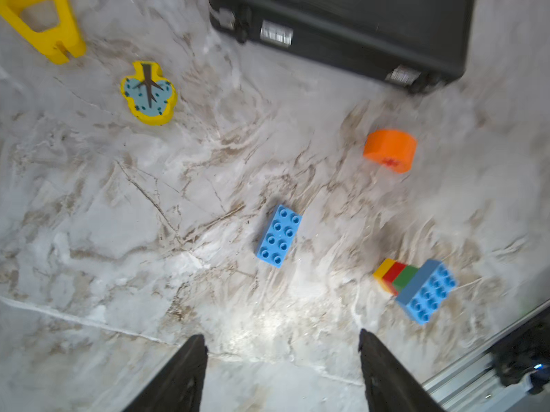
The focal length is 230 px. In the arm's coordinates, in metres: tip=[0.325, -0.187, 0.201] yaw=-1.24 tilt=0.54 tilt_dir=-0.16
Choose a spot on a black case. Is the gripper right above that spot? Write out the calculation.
Black case: at (400, 42)
Going straight down, the gripper lands at: (240, 258)
Offset right in the picture ≈ 0.164 m
Offset up in the picture ≈ 0.223 m
Picture right, in the arm's axes = (cos(yaw), sin(yaw)) = (cos(-1.24), sin(-1.24)) = (0.325, -0.946)
Picture up, in the arm's axes = (-sin(yaw), cos(yaw)) = (0.946, 0.325)
Move = offset right · picture right + offset up · picture up = 0.164 · (0.325, -0.946) + 0.223 · (0.946, 0.325) = (0.264, -0.083) m
Goal = tip + move = (0.325, -0.187) + (0.264, -0.083) = (0.589, -0.270) m
Distance to move = √(0.264² + (-0.083)²) = 0.277 m
Lined up (within 0.02 m)? 0.277 ≥ 0.02, so no
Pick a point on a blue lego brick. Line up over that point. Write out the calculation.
Blue lego brick: at (278, 235)
Going straight down, the gripper lands at: (240, 258)
Offset right in the picture ≈ 0.042 m
Offset up in the picture ≈ 0.027 m
Picture right, in the arm's axes = (cos(yaw), sin(yaw)) = (cos(-1.24), sin(-1.24)) = (0.325, -0.946)
Picture up, in the arm's axes = (-sin(yaw), cos(yaw)) = (0.946, 0.325)
Move = offset right · picture right + offset up · picture up = 0.042 · (0.325, -0.946) + 0.027 · (0.946, 0.325) = (0.039, -0.031) m
Goal = tip + move = (0.325, -0.187) + (0.039, -0.031) = (0.364, -0.218) m
Distance to move = √(0.039² + (-0.031)²) = 0.050 m
Already lined up (within 0.02 m)? 0.050 ≥ 0.02, so no
